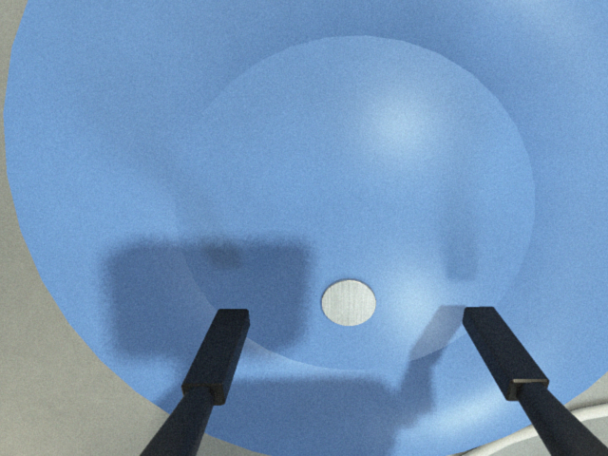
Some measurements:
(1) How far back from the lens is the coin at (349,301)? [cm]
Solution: 12.9 cm
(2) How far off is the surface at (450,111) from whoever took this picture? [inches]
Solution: 4.0 in
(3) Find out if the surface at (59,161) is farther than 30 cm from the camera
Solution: no
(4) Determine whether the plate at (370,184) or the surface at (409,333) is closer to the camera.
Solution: the plate at (370,184)
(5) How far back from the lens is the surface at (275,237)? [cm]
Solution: 12.4 cm
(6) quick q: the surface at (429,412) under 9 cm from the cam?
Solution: no
